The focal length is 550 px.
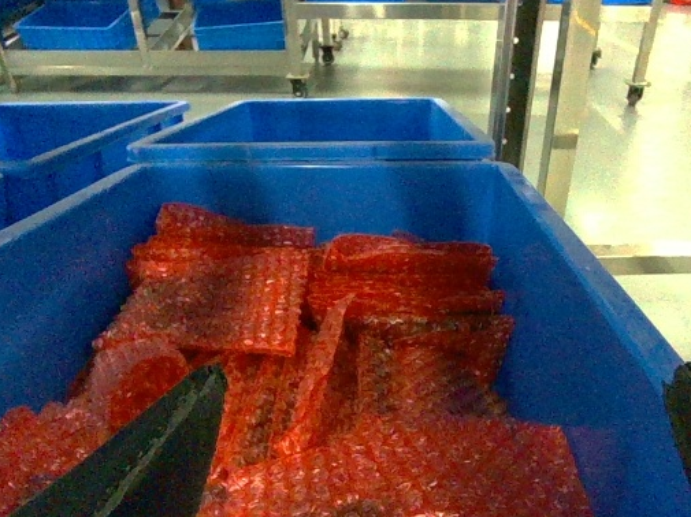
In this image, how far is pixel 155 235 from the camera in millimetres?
509

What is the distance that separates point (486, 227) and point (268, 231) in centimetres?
19.4

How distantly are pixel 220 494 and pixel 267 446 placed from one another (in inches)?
1.65

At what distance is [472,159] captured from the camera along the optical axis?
1.694 ft

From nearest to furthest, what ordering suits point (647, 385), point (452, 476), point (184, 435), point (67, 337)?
1. point (184, 435)
2. point (647, 385)
3. point (452, 476)
4. point (67, 337)

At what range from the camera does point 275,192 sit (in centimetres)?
51.5

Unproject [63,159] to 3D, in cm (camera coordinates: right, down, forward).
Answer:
(-28.8, -10.2, 58.7)

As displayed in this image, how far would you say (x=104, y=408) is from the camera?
30.1cm

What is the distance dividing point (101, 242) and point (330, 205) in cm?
19.4

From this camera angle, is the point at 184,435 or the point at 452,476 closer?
the point at 184,435

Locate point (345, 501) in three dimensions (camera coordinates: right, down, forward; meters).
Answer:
(0.000, 0.102, 0.230)

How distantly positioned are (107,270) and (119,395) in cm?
15.5

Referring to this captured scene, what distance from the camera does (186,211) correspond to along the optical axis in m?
0.486

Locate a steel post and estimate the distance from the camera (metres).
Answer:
[532, 51], 0.712 metres

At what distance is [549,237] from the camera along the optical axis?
1.051 feet

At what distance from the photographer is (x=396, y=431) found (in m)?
0.265

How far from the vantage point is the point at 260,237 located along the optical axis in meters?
0.479

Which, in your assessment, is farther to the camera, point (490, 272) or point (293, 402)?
point (490, 272)
